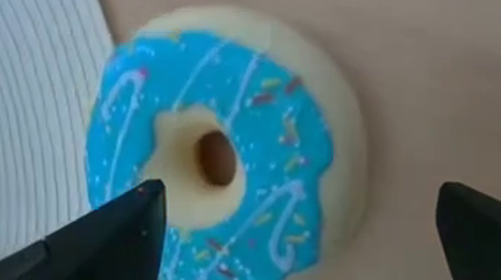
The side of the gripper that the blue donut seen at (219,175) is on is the left.
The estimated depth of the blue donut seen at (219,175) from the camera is 13.6 cm.
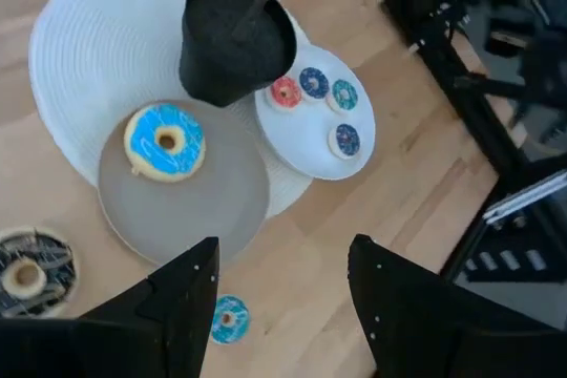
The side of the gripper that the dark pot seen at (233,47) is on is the left.
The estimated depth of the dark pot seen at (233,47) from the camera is 34.2 cm.
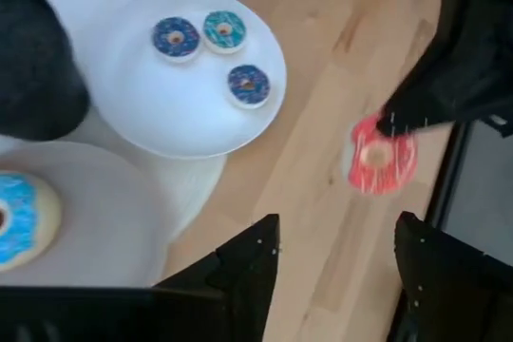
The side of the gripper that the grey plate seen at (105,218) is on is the left.
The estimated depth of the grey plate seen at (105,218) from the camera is 28.7 cm.
